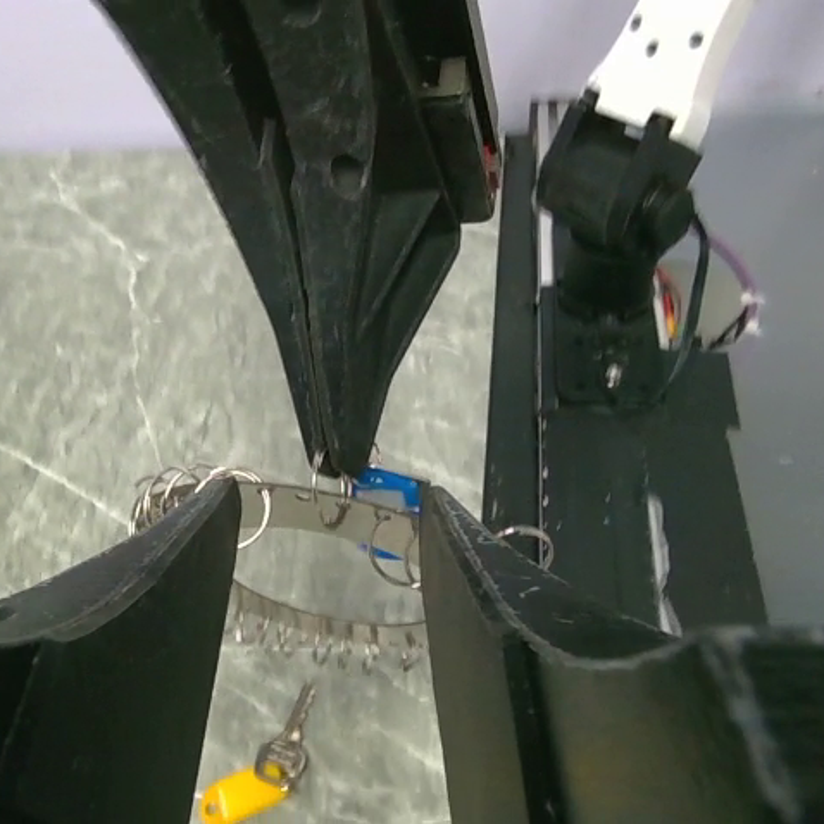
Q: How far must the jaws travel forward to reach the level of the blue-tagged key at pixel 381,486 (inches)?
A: 0.8 in.
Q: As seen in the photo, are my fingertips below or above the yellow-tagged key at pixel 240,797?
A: Above.
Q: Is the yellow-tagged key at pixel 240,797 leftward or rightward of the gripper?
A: Left.
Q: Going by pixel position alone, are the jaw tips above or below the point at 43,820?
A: Above.
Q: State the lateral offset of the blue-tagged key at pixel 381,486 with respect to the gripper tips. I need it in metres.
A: 0.013 m right.
